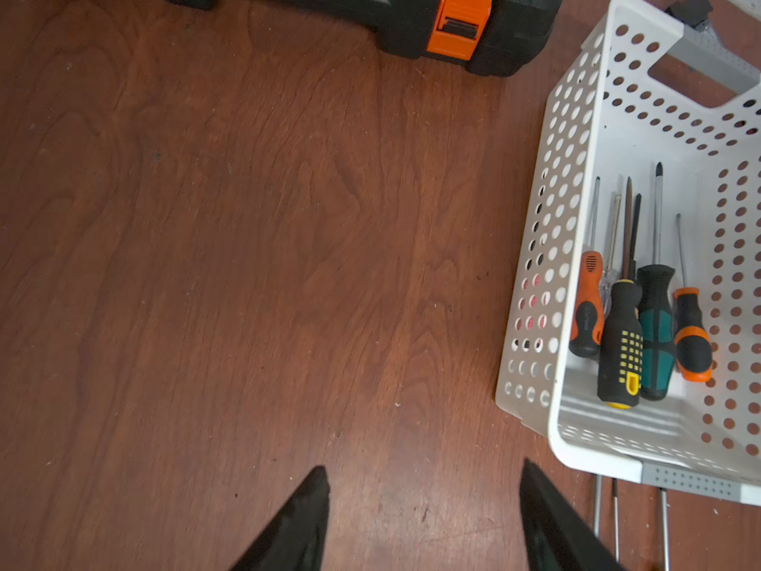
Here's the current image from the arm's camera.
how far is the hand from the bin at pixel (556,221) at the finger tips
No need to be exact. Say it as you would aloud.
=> Nineteen centimetres.
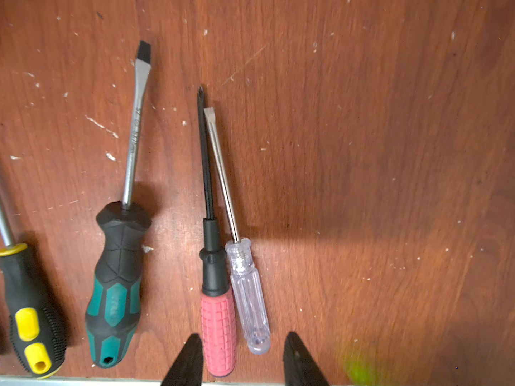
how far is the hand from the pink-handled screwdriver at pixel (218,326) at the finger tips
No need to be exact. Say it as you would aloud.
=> Six centimetres.
